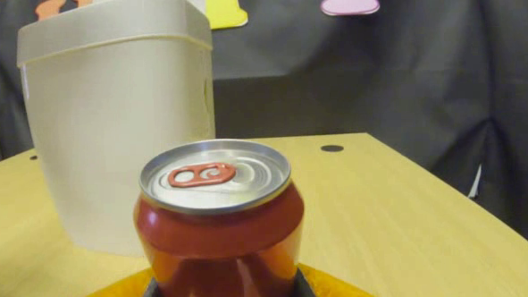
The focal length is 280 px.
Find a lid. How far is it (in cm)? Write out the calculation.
Position in the image: (212, 177)
Edges: (140, 177), (289, 177)
Span in pixels = 289 - 140 = 149 px
Real span ≈ 5.1 cm
Depth = focal length * real span / span in pixels = 280 * 5.1 / 149 = 9.6 cm
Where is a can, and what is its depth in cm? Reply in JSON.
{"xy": [219, 211], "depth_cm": 7.9}
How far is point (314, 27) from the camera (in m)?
0.68
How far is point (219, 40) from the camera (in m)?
0.75
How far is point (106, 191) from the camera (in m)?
0.27
